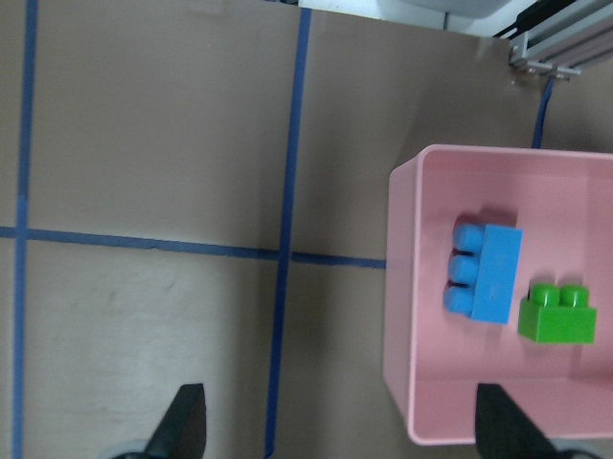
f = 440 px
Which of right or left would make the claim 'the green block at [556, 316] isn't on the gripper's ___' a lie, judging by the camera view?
Right
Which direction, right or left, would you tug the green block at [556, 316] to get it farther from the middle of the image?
Right
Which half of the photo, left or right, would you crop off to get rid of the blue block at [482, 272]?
Right
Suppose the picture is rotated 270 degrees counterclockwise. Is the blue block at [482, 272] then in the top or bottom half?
Bottom
